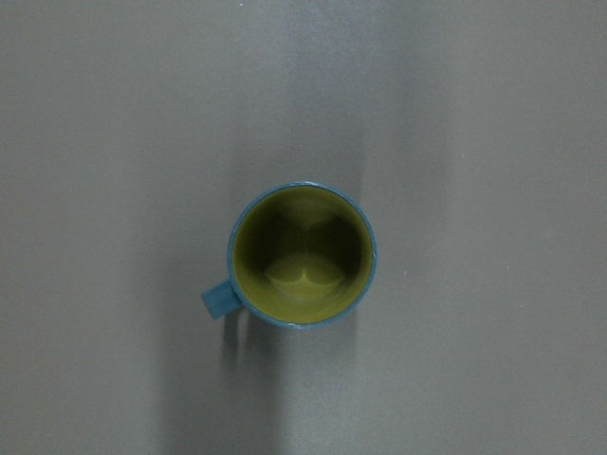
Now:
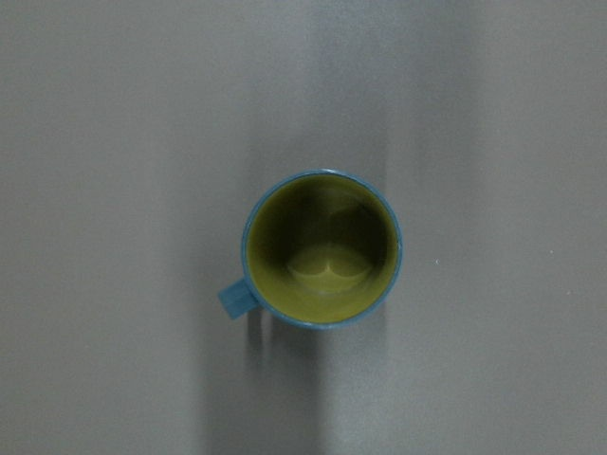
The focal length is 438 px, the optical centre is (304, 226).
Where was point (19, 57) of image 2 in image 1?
[10, 59]
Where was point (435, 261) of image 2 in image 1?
[403, 272]
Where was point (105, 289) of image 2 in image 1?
[85, 290]
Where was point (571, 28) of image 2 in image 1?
[529, 67]
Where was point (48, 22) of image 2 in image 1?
[42, 27]
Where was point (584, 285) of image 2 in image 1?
[536, 299]
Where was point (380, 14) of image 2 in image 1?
[361, 43]
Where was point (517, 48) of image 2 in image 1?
[482, 82]
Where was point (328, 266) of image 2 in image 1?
[304, 274]
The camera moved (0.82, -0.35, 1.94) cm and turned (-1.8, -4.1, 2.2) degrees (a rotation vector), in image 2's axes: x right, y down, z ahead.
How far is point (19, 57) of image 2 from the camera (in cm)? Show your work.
In image 1: (10, 59)
Lens distortion: small
Without the rotation = (10, 59) rotated by (1.8, 4.1, -2.2) degrees = (44, 61)
Shift in x = 44 - 19 = 25 px
Pixels from centre = 44 - 304 = -260 px
Depth = (focal length * move right - pixels from centre * move ahead) / shift = (438 * 0.82 - (-260) * 1.94) / 25 = (359.16 - (-504.4)) / 25 = 863.56 / 25 = 34.5 cm
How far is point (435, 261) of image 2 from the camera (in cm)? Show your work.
In image 1: (403, 272)
Lens distortion: small
Without the rotation = (403, 272) rotated by (1.8, 4.1, -2.2) degrees = (438, 254)
Shift in y = 254 - 261 = -7 px, too small to triangulate
Estimated depth ~ 31.6 cm
